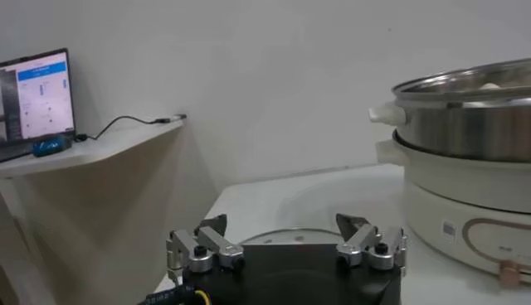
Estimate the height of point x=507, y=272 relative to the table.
0.024m.
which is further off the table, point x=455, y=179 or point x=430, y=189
Point x=455, y=179.
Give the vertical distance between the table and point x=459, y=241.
0.040m.
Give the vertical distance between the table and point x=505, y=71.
0.201m.
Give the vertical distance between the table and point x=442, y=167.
0.129m.
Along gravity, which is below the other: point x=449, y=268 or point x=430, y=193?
Point x=449, y=268.
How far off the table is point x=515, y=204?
0.098m.
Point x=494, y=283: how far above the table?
0.000m.
